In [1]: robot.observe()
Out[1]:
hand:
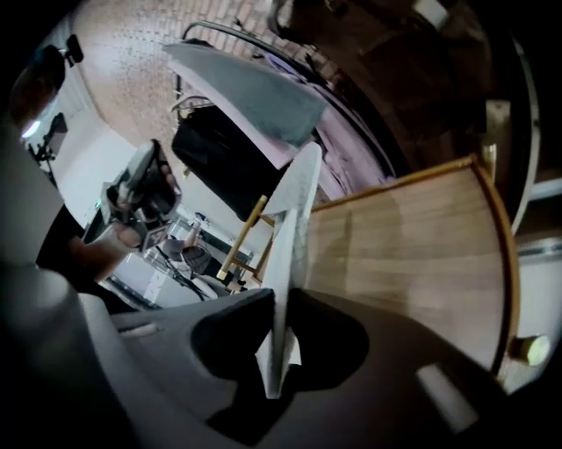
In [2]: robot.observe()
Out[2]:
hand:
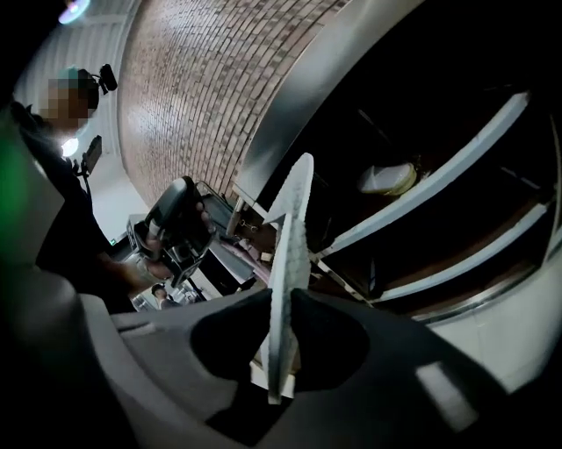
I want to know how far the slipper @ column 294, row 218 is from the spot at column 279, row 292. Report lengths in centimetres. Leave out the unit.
6.2
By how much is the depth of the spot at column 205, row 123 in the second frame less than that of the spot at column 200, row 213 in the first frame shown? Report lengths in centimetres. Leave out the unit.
91.7
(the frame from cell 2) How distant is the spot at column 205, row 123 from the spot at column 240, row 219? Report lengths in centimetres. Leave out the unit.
88.3
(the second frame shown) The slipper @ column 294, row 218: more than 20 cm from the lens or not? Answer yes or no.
No.
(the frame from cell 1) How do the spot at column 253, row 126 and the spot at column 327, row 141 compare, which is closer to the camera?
spot at column 253, row 126
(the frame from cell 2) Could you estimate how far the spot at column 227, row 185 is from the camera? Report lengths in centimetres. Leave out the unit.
98.5
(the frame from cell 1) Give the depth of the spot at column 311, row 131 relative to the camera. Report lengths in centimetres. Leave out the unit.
22.8
